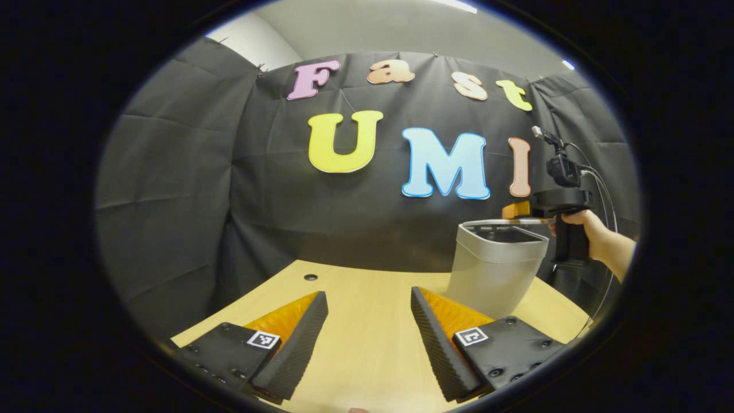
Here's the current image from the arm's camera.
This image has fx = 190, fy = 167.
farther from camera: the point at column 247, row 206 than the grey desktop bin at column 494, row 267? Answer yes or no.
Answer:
yes
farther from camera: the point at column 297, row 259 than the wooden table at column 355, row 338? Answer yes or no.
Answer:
yes
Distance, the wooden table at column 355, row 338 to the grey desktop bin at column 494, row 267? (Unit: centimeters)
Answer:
Just about 38.2 cm.
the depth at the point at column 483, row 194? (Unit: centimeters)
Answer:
The point at column 483, row 194 sits about 66.3 cm away.
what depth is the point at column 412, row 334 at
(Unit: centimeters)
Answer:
Close to 37.4 cm.
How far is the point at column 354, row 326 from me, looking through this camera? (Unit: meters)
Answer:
Maybe 0.416 m.
